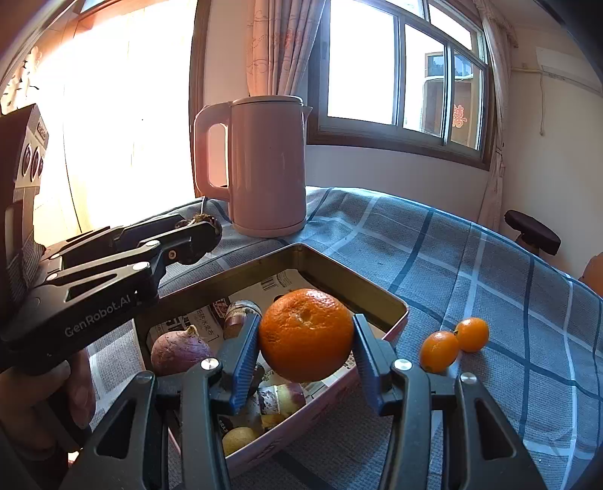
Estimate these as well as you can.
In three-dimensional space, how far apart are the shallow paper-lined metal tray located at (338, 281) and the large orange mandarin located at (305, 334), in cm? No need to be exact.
approx. 15 cm
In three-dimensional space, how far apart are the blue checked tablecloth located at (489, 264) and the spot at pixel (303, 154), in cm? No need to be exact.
approx. 35 cm
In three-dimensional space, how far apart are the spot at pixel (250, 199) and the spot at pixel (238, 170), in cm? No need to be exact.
approx. 5 cm
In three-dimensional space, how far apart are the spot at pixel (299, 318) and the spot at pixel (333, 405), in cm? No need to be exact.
approx. 9 cm
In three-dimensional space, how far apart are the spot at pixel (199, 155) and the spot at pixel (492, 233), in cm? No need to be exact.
approx. 50 cm
